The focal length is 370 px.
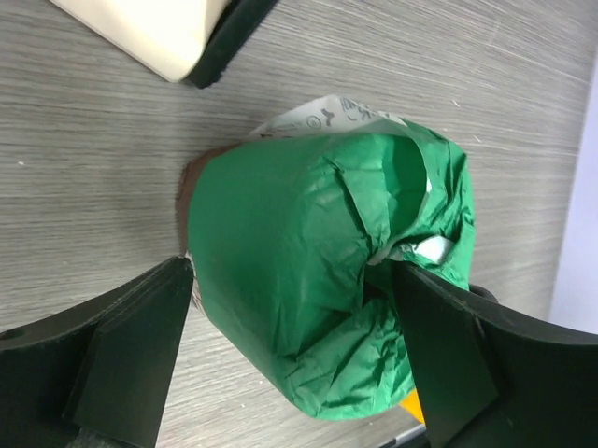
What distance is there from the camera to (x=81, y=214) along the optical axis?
0.17m

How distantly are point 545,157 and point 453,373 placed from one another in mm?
433

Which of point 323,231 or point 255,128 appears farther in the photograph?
point 255,128

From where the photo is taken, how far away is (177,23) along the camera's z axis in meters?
0.16

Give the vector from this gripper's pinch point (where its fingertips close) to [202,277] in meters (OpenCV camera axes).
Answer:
(-0.042, 0.006, 0.020)

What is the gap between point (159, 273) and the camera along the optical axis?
0.13 meters

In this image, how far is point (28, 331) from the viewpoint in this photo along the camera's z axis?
78mm

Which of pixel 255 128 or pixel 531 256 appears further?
pixel 531 256

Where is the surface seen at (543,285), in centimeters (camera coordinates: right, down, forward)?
(32.4, 7.9, 48.3)

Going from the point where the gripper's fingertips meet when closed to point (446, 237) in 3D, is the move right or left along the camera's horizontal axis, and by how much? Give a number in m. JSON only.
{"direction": "right", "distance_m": 0.059}

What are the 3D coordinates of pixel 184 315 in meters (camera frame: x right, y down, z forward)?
(-0.044, 0.034, 0.138)

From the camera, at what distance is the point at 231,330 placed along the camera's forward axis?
15.2cm

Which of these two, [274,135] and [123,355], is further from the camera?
[274,135]

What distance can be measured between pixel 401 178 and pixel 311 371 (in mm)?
73

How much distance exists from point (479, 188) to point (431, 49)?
0.14 metres

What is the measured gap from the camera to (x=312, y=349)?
0.396 feet

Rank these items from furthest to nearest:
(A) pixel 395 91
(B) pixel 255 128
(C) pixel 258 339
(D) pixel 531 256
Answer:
1. (D) pixel 531 256
2. (A) pixel 395 91
3. (B) pixel 255 128
4. (C) pixel 258 339

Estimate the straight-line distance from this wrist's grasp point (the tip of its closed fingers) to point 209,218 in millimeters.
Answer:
42

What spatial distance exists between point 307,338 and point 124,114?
13.9 cm

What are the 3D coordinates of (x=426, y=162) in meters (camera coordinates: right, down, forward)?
(0.045, -0.022, 0.129)

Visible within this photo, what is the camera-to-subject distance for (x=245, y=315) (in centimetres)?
13.1

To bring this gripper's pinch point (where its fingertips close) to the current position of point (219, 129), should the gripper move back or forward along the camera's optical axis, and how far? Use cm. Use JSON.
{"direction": "forward", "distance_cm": 5.5}

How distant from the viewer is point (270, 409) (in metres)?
0.26

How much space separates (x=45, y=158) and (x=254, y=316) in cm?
12.2

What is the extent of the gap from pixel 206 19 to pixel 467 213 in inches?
5.57

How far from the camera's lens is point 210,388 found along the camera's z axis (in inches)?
9.06

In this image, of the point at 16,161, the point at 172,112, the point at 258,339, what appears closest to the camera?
the point at 258,339
